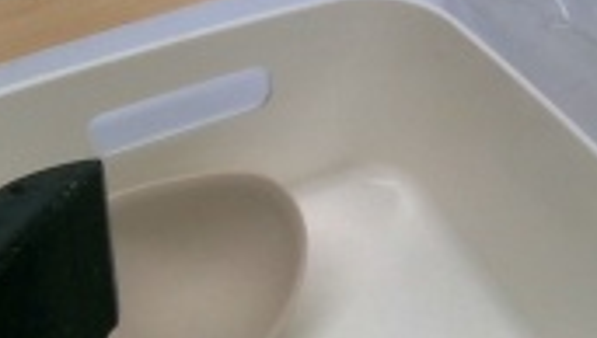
How far away does the spoon at <207, 280> sit from the point where this was shot?
=> ~0.293 metres.
Distance of the spoon at <207, 280> relative to pixel <172, 92>?
=> ~0.072 metres.
What is the depth value of pixel <434, 116>?
=> ~0.302 metres.
How far from the camera would you say pixel <525, 148> is?
=> ~0.259 metres.
From where this photo was taken, how far away is pixel <190, 283>?
=> ~0.292 metres.
Checking: how far is pixel <22, 54> from pixel <525, 148>?
=> ~0.305 metres.
Checking: how far is pixel <396, 186> from my camera right now?
=> ~0.338 metres.
So is pixel <406, 1> further from the camera than 0.6 metres, would you say? Reply YES or NO.
=> NO.
